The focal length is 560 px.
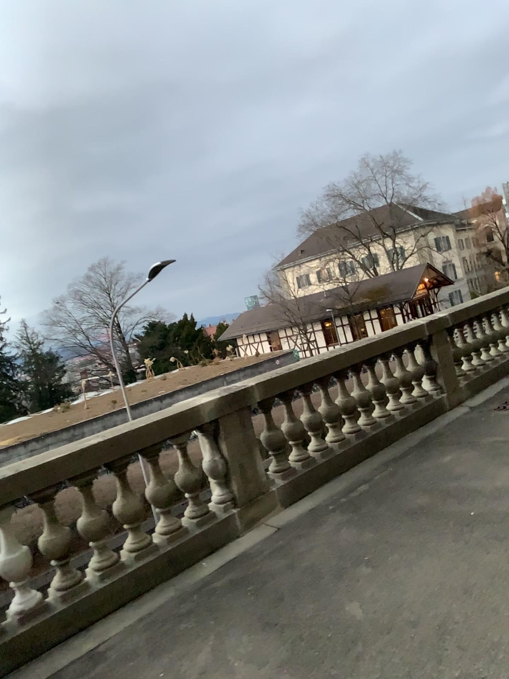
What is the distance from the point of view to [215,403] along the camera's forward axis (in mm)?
4301

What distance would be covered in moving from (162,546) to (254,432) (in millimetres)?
1172

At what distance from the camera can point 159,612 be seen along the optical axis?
3.36 m

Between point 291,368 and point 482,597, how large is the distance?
2568 mm

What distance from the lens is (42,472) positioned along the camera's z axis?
3.40m

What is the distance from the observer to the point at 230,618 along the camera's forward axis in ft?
10.1

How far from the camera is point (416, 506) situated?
387 cm

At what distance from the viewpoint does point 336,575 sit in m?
3.21

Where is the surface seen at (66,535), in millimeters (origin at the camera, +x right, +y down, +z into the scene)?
(-1167, 1271, 3504)

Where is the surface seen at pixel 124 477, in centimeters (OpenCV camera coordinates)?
(-86, 97, 376)

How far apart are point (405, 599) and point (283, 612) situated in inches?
25.3

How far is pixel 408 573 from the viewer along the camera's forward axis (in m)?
3.02

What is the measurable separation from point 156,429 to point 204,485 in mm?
611

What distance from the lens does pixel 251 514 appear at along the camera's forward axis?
4402mm

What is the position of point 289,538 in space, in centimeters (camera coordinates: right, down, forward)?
(25, 145, 395)

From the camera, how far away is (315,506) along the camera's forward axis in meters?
4.44
